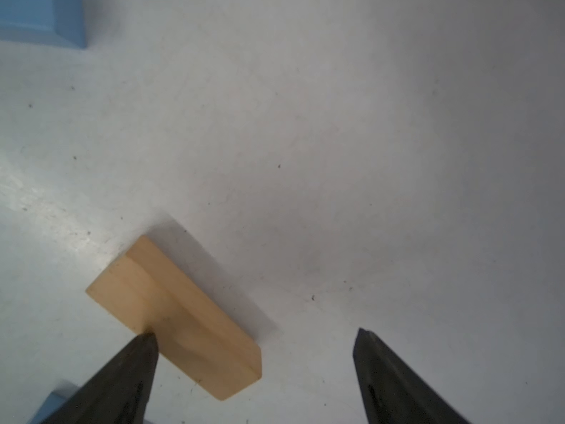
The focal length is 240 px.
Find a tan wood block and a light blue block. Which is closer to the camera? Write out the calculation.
Tan wood block: pixel (142, 289), depth: about 8.8 cm
Light blue block: pixel (45, 20), depth: about 6.3 cm
Comparison: 6.3 < 8.8
Closer: light blue block
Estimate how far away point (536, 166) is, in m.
0.109
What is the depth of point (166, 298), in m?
0.090
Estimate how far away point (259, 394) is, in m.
0.128
